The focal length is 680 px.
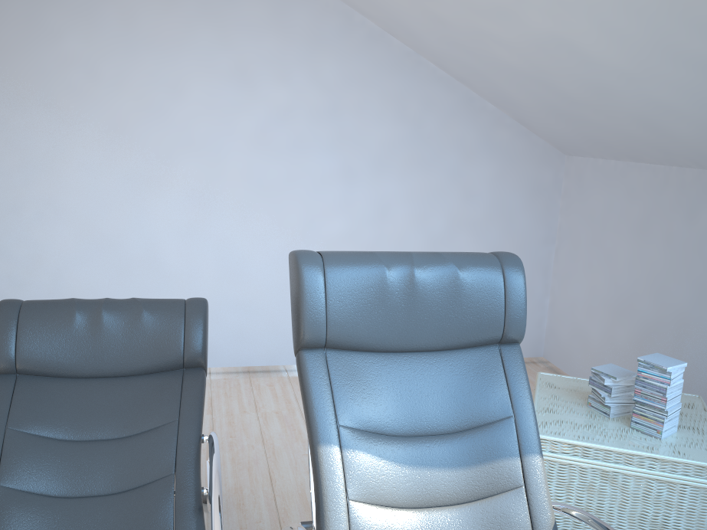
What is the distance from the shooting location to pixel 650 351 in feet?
12.4

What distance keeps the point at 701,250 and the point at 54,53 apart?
11.9 feet

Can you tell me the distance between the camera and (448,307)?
208 centimetres

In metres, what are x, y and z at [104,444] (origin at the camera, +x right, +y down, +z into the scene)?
(-0.82, 0.59, 2.23)

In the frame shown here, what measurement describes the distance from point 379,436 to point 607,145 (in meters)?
2.71

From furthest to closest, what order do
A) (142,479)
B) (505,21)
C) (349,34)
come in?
(349,34)
(505,21)
(142,479)

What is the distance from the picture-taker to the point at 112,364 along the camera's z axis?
7.98ft

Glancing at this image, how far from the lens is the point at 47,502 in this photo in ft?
6.75

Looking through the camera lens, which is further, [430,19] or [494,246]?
[494,246]

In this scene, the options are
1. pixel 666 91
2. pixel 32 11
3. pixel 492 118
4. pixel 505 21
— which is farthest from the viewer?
pixel 492 118

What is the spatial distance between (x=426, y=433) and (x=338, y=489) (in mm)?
323

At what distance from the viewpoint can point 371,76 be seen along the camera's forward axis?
427cm

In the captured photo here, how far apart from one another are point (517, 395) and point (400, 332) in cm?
40

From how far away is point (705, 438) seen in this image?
2.63 meters

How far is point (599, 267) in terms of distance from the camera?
427 cm

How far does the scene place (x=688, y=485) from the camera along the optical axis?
245 cm

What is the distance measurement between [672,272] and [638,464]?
1.47 metres

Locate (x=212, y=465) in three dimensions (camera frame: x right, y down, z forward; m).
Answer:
(-0.40, 0.57, 1.92)

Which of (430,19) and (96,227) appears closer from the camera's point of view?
(430,19)

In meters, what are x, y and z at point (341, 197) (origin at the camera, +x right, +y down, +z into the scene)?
(-0.08, -0.44, 4.38)

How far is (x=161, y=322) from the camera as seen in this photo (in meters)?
2.50

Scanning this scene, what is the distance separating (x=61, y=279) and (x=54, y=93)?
42.6 inches

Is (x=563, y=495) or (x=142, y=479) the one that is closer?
(x=142, y=479)
